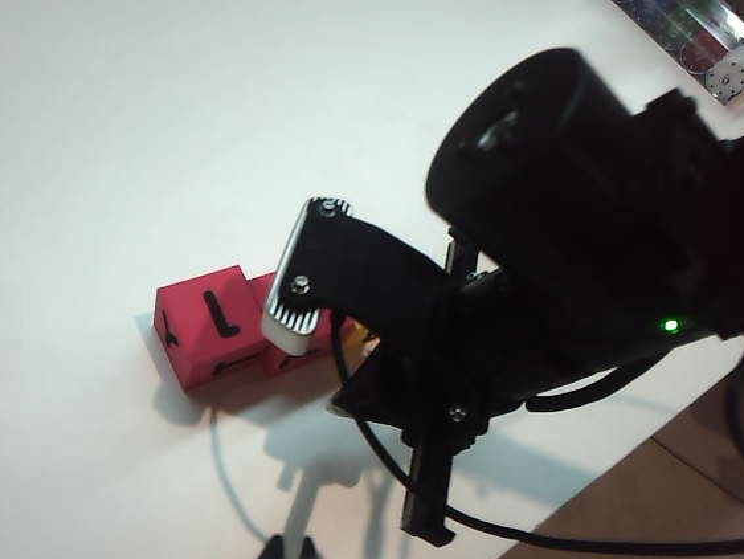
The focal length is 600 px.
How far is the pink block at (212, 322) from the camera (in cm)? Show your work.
True size ≈ 5.9 cm
Opposite edges: (163, 343), (257, 304)
Size in pixels = sqrt((257 - 163)^2 + (343 - 304)^2) = 102 px
Distance from the camera = focal length * true size / size in pixels = 600 * 5.9 / 102 = 34.7 cm
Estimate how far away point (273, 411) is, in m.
0.382
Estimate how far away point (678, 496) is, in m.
1.372
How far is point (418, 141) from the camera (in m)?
0.520
